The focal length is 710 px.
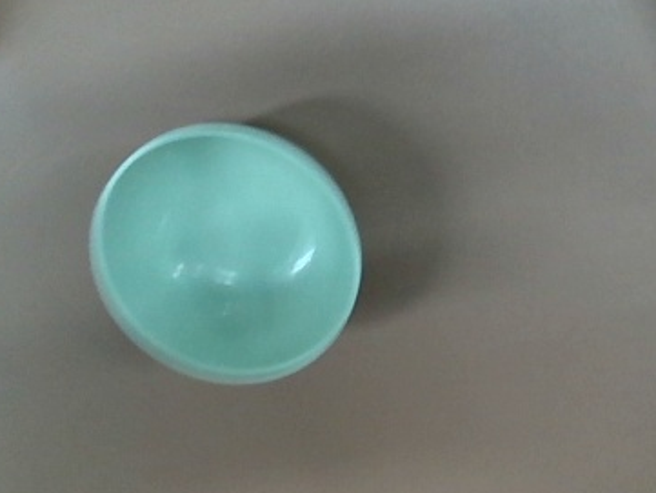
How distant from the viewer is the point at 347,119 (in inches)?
15.01

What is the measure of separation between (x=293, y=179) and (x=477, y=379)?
16.6 centimetres

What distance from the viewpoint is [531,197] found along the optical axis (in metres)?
0.380

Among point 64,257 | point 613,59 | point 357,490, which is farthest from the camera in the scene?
point 357,490

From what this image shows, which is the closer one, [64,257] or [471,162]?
[471,162]

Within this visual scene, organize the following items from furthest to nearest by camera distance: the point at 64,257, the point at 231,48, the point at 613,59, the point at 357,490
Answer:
the point at 357,490
the point at 64,257
the point at 231,48
the point at 613,59

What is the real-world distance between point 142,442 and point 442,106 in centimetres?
29.5

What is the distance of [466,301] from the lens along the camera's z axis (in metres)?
0.407

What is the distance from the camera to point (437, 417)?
438 mm

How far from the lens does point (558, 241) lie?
0.386 metres

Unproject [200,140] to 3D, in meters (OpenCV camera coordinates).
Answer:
(-0.065, -0.054, 0.373)

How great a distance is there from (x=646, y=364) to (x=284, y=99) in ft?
0.857

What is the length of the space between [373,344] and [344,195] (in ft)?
0.310

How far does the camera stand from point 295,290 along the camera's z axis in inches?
15.84

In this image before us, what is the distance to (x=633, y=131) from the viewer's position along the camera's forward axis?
0.360 metres

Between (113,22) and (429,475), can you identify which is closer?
(113,22)

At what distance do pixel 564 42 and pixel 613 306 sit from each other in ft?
0.498

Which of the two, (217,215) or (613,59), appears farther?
(217,215)

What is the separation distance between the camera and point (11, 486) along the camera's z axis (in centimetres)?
50.4

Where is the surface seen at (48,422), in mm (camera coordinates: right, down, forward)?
(-186, 118, 480)

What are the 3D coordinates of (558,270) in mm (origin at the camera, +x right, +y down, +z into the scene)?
(132, 14, 392)

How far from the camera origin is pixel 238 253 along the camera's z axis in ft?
1.340

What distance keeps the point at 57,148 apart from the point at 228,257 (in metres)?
0.112
